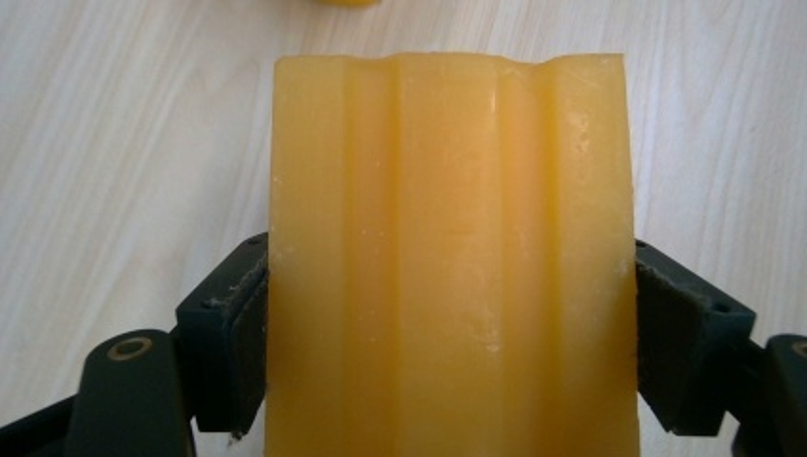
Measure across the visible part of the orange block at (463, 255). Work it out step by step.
Actual span ≈ 6.7 cm
Endpoints: (271, 255), (634, 255)
Span in the image = 634 - 271 = 363 px
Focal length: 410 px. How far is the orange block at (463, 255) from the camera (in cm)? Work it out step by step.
Distance from the camera = focal length * actual span / span in the image = 410 * 6.7 / 363 = 7.6 cm
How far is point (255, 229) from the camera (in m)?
0.152
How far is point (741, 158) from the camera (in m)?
0.145
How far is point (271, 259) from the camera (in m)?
0.078
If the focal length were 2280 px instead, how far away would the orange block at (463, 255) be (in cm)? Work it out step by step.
Distance from the camera = focal length * actual span / span in the image = 2280 * 6.7 / 363 = 42.1 cm
